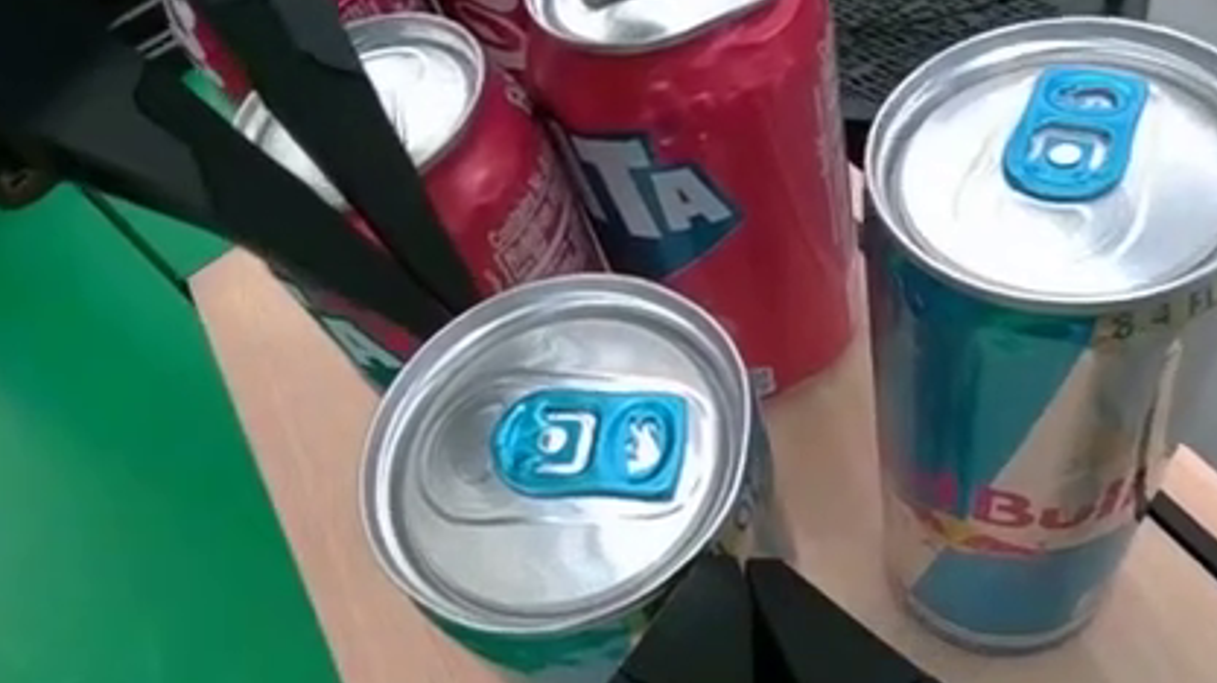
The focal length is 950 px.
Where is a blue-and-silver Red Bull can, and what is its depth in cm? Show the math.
Position in the image: (1081, 144)
Opposite edges: (865, 241), (1192, 395)
Size in the image = sqrt((1192 - 865)^2 + (395 - 241)^2) = 361 px
Physical size: about 5.1 cm
Depth = focal length * physical size / size in the image = 950 * 5.1 / 361 = 13.4 cm
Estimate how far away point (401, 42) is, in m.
0.20
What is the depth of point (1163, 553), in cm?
22.7
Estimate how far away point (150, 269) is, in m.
0.45
